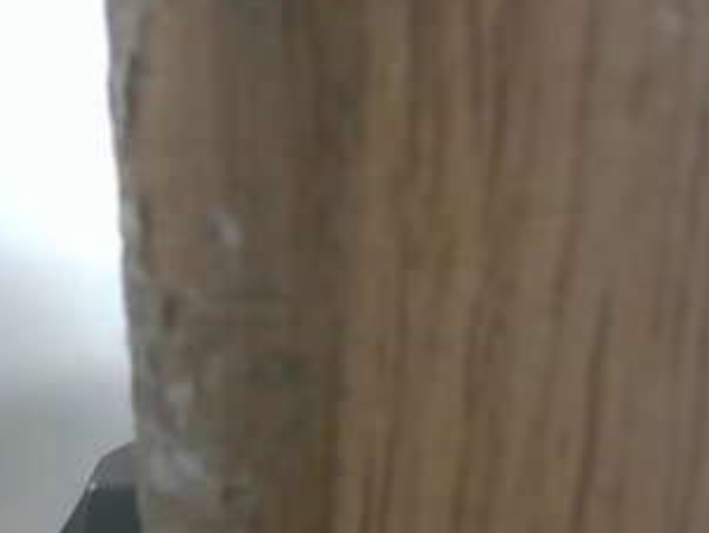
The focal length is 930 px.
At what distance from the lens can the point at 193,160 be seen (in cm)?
4.7

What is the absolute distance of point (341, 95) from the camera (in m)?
0.045

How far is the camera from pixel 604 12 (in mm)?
45

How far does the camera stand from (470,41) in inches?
1.78

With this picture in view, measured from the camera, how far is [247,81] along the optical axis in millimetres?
45

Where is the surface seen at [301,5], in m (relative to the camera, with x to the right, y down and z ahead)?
(-0.003, -0.012, 0.045)

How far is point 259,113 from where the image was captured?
46 millimetres

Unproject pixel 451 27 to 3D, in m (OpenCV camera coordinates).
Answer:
(0.004, -0.011, 0.045)

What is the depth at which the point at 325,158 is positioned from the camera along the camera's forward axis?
46mm

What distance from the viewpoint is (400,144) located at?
0.046 m

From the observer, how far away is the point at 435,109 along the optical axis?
4.6 centimetres
